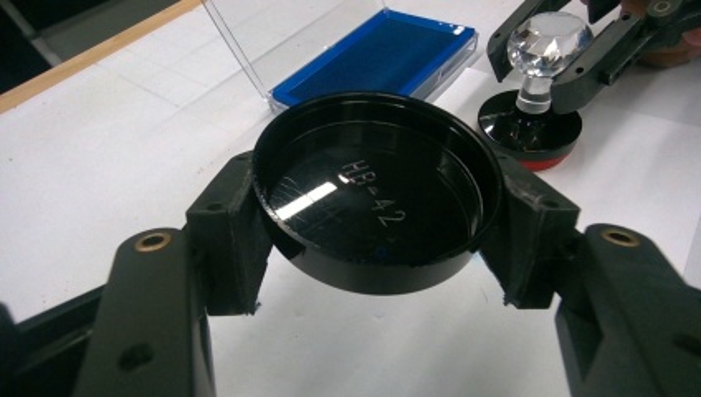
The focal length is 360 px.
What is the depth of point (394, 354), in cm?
14.7
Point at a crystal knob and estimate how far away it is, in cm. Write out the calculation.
Position in the image: (553, 37)
Edges: (510, 39), (560, 70)
Span in the image = √((560 - 510)² + (70 - 39)²) = 59 px
True span ≈ 2.8 cm
Distance from the camera = focal length · true span / span in the image = 360 · 2.8 / 59 = 17.1 cm
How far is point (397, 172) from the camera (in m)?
0.100
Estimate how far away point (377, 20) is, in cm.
29.4
